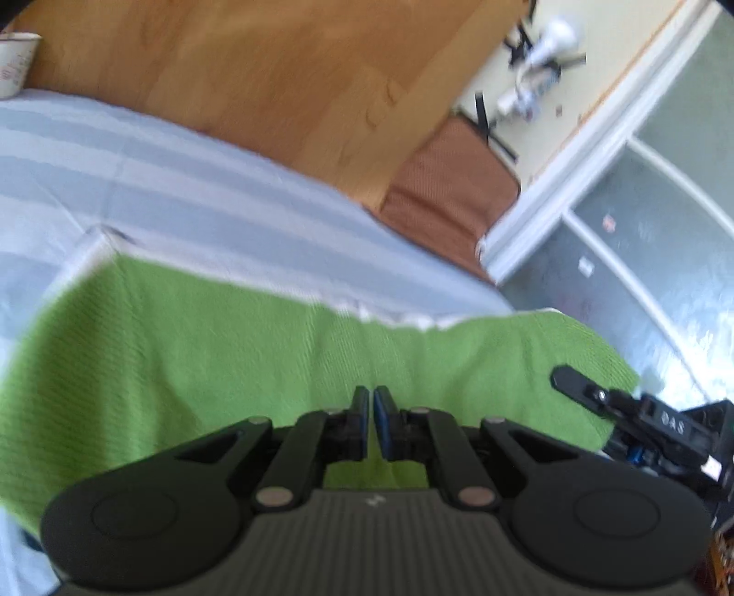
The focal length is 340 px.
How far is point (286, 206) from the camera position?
39.0cm

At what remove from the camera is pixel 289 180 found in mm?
463

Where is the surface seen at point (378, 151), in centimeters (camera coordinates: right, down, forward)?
(0.5, -29.3, 55.5)

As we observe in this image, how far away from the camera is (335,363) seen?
193 millimetres

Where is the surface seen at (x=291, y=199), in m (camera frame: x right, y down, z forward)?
(-0.108, -0.150, 0.411)

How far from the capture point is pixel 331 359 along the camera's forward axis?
193 millimetres

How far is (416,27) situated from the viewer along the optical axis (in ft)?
1.275

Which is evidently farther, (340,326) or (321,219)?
(321,219)

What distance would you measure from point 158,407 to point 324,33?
0.511m

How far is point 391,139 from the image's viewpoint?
1.781 feet

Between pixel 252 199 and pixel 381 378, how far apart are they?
0.261 metres

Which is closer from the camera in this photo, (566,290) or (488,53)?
(488,53)

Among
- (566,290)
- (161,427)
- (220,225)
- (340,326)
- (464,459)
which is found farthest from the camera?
(566,290)

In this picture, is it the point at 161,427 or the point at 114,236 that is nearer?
the point at 161,427

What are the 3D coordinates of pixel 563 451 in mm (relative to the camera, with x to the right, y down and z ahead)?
(49, 35, 74)

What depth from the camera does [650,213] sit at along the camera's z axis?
558 millimetres

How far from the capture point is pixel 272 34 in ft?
1.114

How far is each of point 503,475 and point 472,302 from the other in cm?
50.8

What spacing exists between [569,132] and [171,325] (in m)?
0.932

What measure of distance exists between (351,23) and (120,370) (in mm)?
520

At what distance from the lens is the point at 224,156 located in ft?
1.284

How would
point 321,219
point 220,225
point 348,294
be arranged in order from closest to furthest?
point 220,225
point 348,294
point 321,219

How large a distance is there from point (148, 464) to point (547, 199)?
909 millimetres
